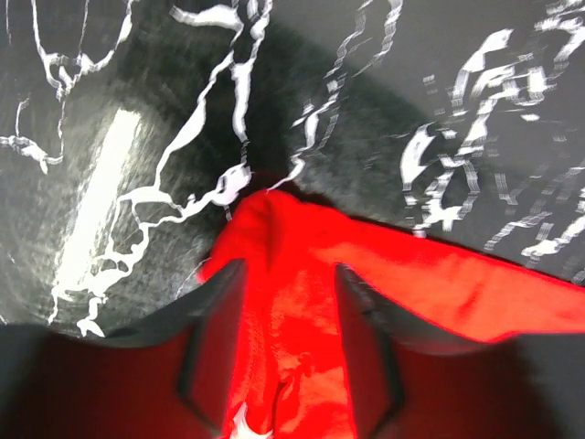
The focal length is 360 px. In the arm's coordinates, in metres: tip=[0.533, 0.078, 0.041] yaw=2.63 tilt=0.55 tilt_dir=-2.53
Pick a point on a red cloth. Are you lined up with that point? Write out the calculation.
Red cloth: pixel (482, 297)
Spot straight below the gripper: (281, 253)
Error right in the picture ≈ 0.122 m
Error up in the picture ≈ -0.044 m
Picture right, in the arm's axes = (cos(yaw), sin(yaw)) = (cos(2.63), sin(2.63)) = (-0.872, 0.490)
Picture up, in the arm's axes = (-sin(yaw), cos(yaw)) = (-0.490, -0.872)
Move = error right * picture right + error up * picture up = 0.122 * (-0.872, 0.490) + (-0.044) * (-0.490, -0.872) = (-0.085, 0.098) m
Target = tip + move = (0.533, 0.078) + (-0.085, 0.098) = (0.448, 0.176) m
Distance to move = sqrt((-0.085)^2 + 0.098^2) = 0.130 m
Lined up (within 0.02 m)? 0.130 >= 0.02, so no
